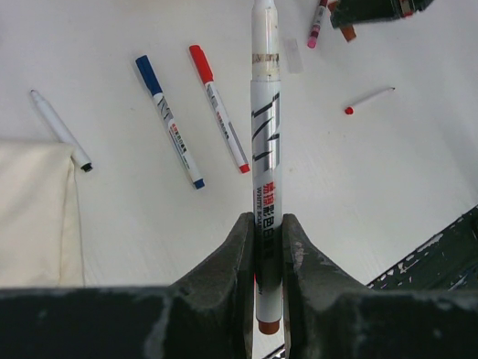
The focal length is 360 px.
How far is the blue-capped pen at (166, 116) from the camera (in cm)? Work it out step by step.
Actual size ≈ 13.7 cm
Edge pixels: (140, 58), (200, 188)
Size in the image = √((200 - 140)² + (188 - 58)²) = 143 px
Distance = focal length · actual size / size in the image = 360 · 13.7 / 143 = 34.5 cm
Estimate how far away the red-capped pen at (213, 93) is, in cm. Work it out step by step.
Actual size ≈ 14.0 cm
Edge pixels: (194, 45), (244, 172)
Size in the image = √((244 - 194)² + (172 - 45)²) = 136 px
Distance = focal length · actual size / size in the image = 360 · 14.0 / 136 = 37.1 cm
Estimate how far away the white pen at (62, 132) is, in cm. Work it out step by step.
Actual size ≈ 8.3 cm
Edge pixels: (32, 91), (89, 169)
Size in the image = √((89 - 32)² + (169 - 91)²) = 97 px
Distance = focal length · actual size / size in the image = 360 · 8.3 / 97 = 30.8 cm
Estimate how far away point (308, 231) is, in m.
0.380
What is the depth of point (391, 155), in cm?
44.3
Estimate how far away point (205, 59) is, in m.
0.366
